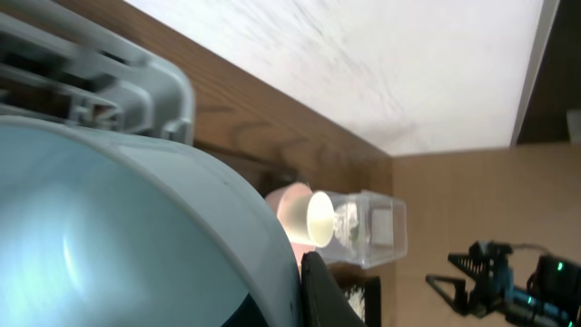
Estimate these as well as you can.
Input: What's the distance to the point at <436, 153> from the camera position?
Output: Approximately 39.8 inches
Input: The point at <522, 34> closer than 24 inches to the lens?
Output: Yep
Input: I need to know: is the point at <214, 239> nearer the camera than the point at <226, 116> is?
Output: Yep
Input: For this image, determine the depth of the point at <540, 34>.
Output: Approximately 14.1 inches
